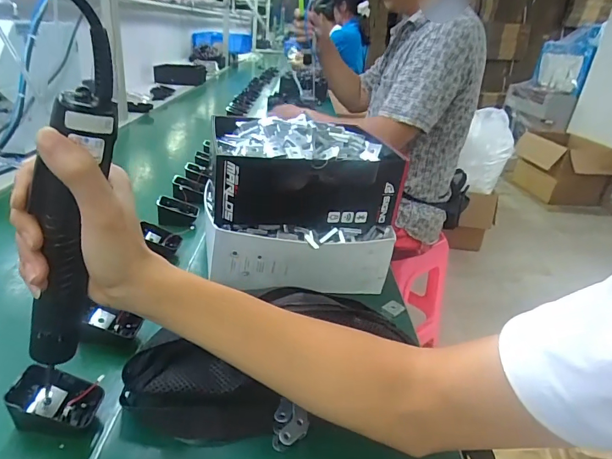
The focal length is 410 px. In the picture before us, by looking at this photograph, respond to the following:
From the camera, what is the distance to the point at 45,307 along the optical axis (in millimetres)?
274

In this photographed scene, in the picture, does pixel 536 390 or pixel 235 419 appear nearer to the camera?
pixel 536 390

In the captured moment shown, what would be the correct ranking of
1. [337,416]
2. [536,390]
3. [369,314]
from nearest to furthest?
[536,390] < [337,416] < [369,314]

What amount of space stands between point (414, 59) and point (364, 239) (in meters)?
0.612

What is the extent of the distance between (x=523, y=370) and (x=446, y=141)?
93.0 cm

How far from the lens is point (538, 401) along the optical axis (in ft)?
0.842

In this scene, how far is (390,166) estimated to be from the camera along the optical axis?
51.1 cm

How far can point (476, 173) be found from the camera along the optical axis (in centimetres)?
220.4

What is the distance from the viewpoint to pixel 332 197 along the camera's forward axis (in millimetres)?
513

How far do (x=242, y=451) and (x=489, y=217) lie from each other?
2218 millimetres

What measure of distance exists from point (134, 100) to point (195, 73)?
803 millimetres

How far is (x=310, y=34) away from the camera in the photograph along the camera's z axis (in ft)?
3.904

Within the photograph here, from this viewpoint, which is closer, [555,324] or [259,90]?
[555,324]

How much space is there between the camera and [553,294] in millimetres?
2156

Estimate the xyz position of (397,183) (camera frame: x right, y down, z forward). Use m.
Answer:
(0.112, -0.057, 0.526)

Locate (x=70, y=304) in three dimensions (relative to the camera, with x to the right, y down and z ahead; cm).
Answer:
(-16.7, 5.3, 27.8)

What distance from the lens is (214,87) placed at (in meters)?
2.296

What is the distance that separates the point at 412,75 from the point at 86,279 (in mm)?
903

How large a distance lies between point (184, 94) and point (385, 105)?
3.891 feet

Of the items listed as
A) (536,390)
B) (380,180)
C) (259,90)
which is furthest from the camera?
(259,90)

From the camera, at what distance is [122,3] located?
5.760ft

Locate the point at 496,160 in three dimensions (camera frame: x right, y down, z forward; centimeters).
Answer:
(98.0, -35.7, 225.4)

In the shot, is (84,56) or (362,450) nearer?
(362,450)
